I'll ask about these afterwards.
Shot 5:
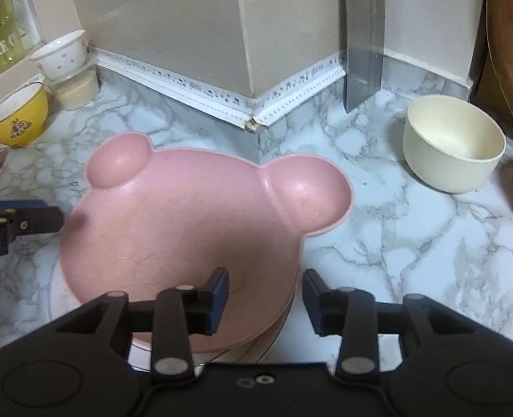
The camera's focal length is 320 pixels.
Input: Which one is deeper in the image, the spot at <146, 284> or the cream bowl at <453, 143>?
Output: the cream bowl at <453, 143>
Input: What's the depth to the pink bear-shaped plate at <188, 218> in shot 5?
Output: 26.1 cm
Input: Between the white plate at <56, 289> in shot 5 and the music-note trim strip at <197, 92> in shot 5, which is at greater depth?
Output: the music-note trim strip
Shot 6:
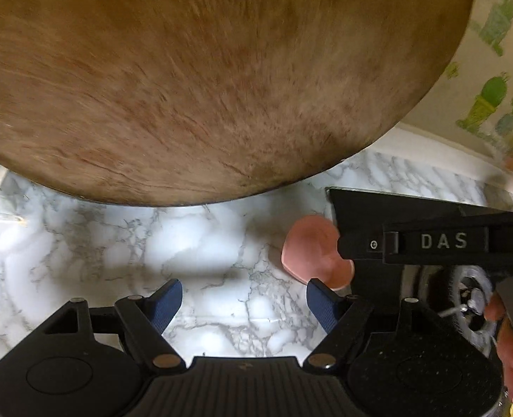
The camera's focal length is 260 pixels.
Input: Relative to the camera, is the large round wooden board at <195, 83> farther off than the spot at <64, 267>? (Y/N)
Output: N
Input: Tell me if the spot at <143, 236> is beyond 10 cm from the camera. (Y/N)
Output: Y
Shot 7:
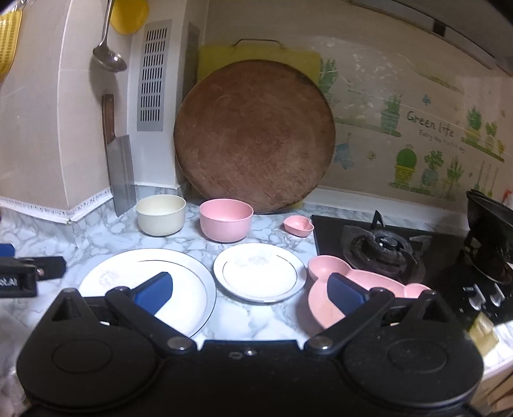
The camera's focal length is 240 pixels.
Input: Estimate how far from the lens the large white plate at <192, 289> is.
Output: 33.5 cm
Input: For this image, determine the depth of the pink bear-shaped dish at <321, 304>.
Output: 31.9 cm
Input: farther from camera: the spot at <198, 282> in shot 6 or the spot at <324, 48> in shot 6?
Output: the spot at <198, 282> in shot 6
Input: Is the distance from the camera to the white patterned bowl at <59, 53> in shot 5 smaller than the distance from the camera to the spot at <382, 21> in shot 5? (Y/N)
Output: N
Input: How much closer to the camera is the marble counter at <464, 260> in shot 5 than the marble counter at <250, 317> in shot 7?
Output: 8.2 cm
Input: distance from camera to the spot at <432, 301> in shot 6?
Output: 23.7 cm
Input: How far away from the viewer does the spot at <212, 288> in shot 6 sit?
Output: 22.2 cm
